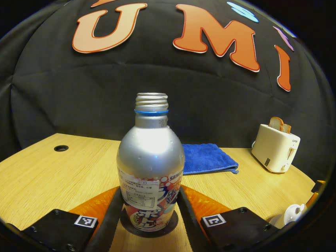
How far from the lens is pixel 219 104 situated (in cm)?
49.3

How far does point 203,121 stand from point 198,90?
144 millimetres

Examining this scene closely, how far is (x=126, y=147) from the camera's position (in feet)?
0.293

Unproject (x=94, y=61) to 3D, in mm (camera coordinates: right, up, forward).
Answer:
(-284, 305, 386)

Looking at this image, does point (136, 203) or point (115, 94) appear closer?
point (136, 203)

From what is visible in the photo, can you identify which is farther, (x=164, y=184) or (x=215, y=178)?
(x=215, y=178)

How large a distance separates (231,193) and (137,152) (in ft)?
0.931

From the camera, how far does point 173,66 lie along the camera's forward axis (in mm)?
439

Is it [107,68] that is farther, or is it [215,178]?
[107,68]

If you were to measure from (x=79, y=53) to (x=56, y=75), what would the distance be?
0.167 metres

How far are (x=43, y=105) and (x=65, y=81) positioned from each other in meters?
0.207

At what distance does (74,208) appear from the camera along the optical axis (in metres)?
0.062

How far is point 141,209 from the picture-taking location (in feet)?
0.311

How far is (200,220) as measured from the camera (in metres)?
0.069

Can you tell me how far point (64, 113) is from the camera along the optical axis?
44.0 cm

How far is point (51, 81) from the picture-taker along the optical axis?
36.9 centimetres

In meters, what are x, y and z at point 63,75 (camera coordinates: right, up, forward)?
(-0.457, 0.275, 0.376)
